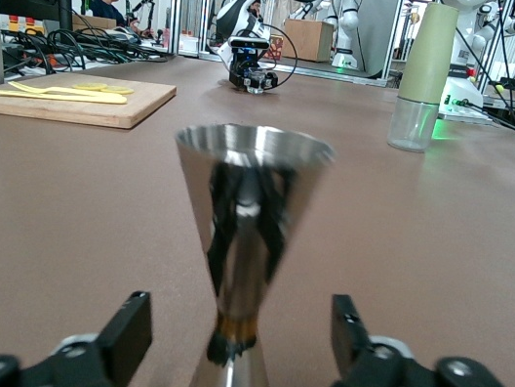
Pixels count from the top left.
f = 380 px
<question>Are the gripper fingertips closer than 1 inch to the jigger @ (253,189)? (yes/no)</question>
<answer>no</answer>
